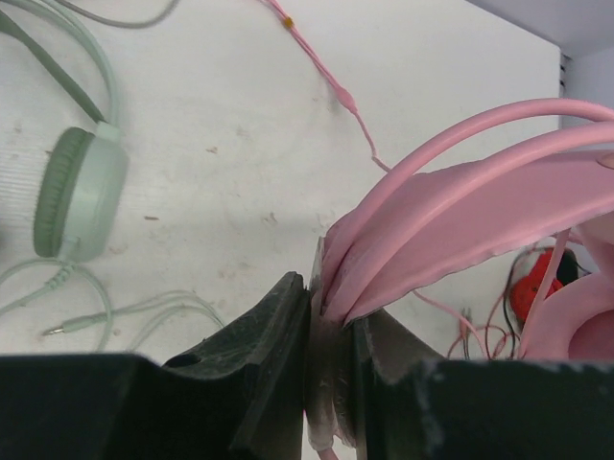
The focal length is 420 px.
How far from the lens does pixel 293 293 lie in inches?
4.66

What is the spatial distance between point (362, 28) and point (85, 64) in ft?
1.056

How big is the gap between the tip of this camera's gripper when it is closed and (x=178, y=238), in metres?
0.307

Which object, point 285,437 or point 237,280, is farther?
point 237,280

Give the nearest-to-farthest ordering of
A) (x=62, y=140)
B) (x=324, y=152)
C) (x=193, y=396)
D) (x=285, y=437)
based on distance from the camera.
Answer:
(x=193, y=396) → (x=285, y=437) → (x=62, y=140) → (x=324, y=152)

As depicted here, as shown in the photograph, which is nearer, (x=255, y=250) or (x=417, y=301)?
(x=255, y=250)

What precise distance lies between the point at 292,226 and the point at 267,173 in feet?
0.218

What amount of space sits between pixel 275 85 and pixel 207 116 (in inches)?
3.48

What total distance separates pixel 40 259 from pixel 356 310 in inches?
14.15

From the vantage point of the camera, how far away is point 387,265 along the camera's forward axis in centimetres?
10.2

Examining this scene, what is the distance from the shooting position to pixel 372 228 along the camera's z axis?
0.356 feet

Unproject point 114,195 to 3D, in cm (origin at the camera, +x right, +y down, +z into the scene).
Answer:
(-14.0, -2.6, 31.6)

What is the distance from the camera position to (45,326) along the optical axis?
0.373 metres

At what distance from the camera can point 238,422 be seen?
0.056m

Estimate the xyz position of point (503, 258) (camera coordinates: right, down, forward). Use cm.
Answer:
(33.1, 4.8, 67.2)

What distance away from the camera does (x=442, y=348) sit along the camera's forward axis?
60.6cm

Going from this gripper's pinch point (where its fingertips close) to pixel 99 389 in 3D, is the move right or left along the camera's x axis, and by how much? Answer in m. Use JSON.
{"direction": "left", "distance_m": 0.024}

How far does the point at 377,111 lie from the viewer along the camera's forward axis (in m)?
0.541

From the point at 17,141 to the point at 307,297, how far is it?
354 mm

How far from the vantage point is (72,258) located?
0.316 m

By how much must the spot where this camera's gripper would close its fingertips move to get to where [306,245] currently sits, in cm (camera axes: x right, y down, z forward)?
(-0.7, 0.0, 34.4)

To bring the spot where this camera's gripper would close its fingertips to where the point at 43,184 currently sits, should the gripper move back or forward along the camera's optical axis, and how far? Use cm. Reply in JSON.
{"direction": "forward", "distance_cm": 14.2}

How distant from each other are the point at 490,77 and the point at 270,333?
0.694m

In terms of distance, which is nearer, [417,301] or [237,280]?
[237,280]

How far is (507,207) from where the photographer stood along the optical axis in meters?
0.098

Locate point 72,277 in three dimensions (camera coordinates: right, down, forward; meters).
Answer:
(-0.206, 0.042, 0.383)

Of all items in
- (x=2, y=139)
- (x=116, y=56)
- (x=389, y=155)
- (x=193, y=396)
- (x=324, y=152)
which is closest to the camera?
(x=193, y=396)
